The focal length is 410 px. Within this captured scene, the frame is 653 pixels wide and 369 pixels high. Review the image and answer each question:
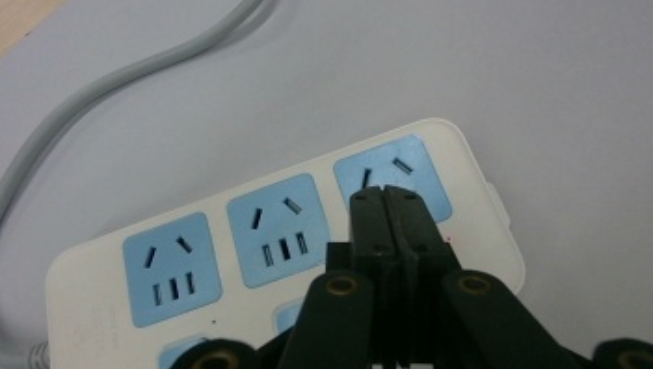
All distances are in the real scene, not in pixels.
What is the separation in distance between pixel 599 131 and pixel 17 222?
27.3 cm

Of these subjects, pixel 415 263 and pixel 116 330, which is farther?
pixel 116 330

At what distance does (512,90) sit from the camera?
0.590ft

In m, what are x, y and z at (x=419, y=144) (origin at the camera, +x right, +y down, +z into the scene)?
(0.034, -0.015, 0.147)

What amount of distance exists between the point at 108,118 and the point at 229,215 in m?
0.11

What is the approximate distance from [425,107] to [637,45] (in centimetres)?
10.0

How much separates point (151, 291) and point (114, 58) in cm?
14.5

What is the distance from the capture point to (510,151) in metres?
0.17

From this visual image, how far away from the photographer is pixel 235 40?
218 mm

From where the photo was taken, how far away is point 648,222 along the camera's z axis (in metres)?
0.15

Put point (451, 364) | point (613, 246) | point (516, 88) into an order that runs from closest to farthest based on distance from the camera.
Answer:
point (451, 364) → point (613, 246) → point (516, 88)

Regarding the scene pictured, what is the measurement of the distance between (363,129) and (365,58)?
39 mm

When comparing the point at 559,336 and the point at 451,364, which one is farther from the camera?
the point at 559,336

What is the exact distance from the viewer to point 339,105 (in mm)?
194

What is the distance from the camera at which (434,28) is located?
0.20 m

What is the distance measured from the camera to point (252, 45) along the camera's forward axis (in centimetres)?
21.5

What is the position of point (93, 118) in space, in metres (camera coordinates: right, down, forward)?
(-0.121, -0.034, 0.217)

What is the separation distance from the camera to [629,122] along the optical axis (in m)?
0.17

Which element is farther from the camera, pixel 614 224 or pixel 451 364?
pixel 614 224

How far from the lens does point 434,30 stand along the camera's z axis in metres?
0.20

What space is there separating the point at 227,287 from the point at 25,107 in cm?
17.4

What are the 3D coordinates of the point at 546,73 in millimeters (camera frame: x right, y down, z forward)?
(101, -51, 180)

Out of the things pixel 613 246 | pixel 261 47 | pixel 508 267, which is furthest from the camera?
pixel 261 47
